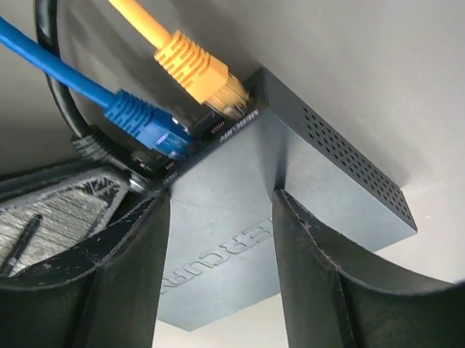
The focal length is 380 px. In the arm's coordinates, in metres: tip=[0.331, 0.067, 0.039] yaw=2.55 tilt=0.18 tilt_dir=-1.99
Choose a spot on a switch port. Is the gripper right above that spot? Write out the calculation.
Switch port: at (152, 166)
Spot straight below the gripper: (220, 196)
Gap right in the picture ≈ -0.028 m
Gap up in the picture ≈ 0.003 m
Picture right, in the arm's axes = (cos(yaw), sin(yaw)) = (cos(2.55), sin(2.55)) = (-0.830, 0.558)
Picture up, in the arm's axes = (-sin(yaw), cos(yaw)) = (-0.558, -0.830)
Move = gap right · picture right + gap up · picture up = -0.028 · (-0.830, 0.558) + 0.003 · (-0.558, -0.830) = (0.022, -0.018) m
Goal = tip + move = (0.331, 0.067) + (0.022, -0.018) = (0.353, 0.049) m
Length of the move = √(0.022² + (-0.018)²) = 0.028 m
Lined up (within 0.02 m)? 0.028 ≥ 0.02, so no
